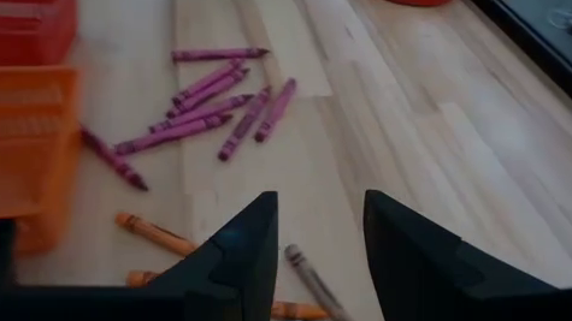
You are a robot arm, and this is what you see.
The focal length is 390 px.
What distance is the brown crayon at pixel (325,299) from the robot's fingertips?
approximately 5 inches
